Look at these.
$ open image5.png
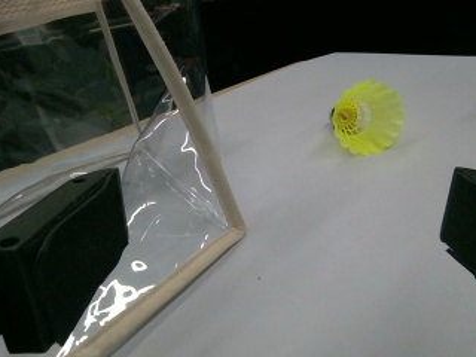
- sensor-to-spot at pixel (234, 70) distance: 140.4 centimetres
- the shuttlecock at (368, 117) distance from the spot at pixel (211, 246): 18.9 centimetres
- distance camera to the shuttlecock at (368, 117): 28.8 centimetres
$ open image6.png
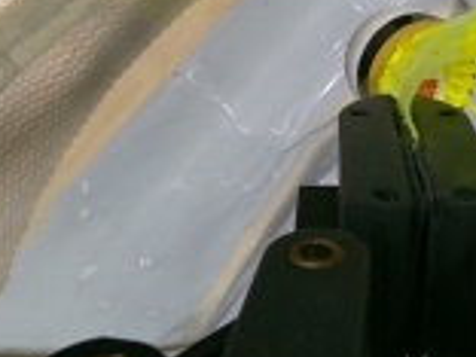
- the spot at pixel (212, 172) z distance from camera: 32.5 centimetres
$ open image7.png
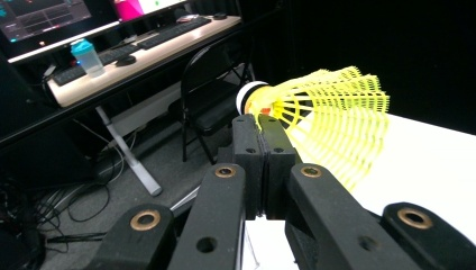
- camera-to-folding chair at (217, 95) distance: 136.3 centimetres
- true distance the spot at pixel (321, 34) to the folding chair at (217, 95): 68.0 centimetres
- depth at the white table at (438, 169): 46.1 centimetres
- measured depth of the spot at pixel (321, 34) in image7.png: 135.5 centimetres
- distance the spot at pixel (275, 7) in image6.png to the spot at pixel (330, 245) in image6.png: 26.7 centimetres
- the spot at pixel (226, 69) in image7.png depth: 118.1 centimetres
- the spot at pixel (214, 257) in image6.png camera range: 31.5 centimetres
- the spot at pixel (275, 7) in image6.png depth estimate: 32.8 centimetres
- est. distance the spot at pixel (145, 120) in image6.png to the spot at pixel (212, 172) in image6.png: 4.8 centimetres
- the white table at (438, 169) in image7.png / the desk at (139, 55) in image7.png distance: 124.7 centimetres
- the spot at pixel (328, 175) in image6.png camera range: 29.7 centimetres
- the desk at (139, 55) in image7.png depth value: 121.9 centimetres
